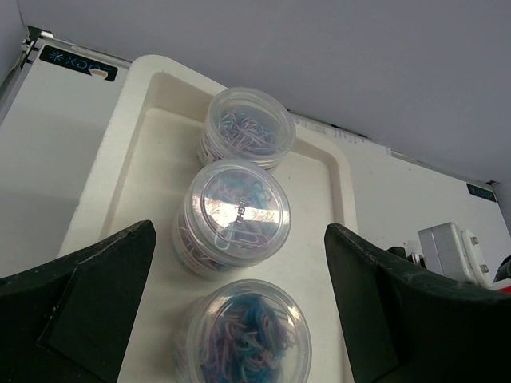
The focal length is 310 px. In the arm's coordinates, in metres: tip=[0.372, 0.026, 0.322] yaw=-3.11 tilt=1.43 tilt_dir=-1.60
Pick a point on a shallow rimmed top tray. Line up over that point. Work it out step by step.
Shallow rimmed top tray: at (120, 136)
Spot straight below the gripper: (231, 236)
Gap right in the picture ≈ -0.063 m
Gap up in the picture ≈ 0.056 m
Picture right, in the arm's axes = (cos(yaw), sin(yaw)) = (cos(-3.11), sin(-3.11)) = (-1.000, -0.032)
Picture up, in the arm's axes = (-sin(yaw), cos(yaw)) = (0.032, -1.000)
Move = gap right × picture right + gap up × picture up = -0.063 × (-1.000, -0.032) + 0.056 × (0.032, -1.000) = (0.065, -0.054) m
Target = tip + move = (0.372, 0.026) + (0.065, -0.054) = (0.437, -0.028) m
Length of the move = √(0.065² + (-0.054)²) = 0.085 m
Lined up already (within 0.02 m)? 0.085 ≥ 0.02, so no
